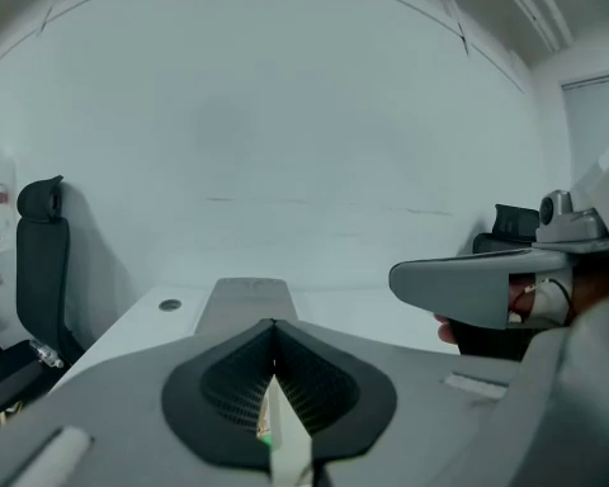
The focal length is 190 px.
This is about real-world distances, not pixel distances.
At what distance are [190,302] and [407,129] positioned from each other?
1.001m

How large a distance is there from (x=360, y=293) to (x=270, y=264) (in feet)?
1.132

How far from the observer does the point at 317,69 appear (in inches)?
20.64

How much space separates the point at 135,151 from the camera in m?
0.447

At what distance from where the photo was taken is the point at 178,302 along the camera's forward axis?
50.1 cm

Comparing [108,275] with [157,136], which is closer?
[157,136]

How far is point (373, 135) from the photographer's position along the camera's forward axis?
0.628 m

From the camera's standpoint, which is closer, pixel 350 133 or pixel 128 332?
pixel 128 332

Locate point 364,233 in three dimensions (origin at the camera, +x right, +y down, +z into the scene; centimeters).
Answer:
(22.3, -3.4, 70.3)

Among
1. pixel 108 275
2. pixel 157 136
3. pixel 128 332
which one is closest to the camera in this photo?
pixel 128 332

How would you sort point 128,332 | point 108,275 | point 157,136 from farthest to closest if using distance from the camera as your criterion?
1. point 108,275
2. point 157,136
3. point 128,332

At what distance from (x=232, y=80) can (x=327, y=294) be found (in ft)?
2.650

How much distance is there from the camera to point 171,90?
0.428m

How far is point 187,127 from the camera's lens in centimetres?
47.8

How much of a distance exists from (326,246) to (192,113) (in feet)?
2.123

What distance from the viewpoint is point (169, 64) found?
1.292ft

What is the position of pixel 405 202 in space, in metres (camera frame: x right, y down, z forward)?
(0.402, -0.157, 0.718)

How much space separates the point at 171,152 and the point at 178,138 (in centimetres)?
5.1

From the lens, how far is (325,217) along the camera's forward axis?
2.152 feet

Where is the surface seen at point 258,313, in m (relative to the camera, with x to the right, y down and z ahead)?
(-0.095, 0.151, 0.386)

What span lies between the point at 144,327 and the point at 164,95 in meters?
0.726

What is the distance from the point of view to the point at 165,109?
0.441 meters

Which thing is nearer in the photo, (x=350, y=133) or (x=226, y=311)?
(x=226, y=311)
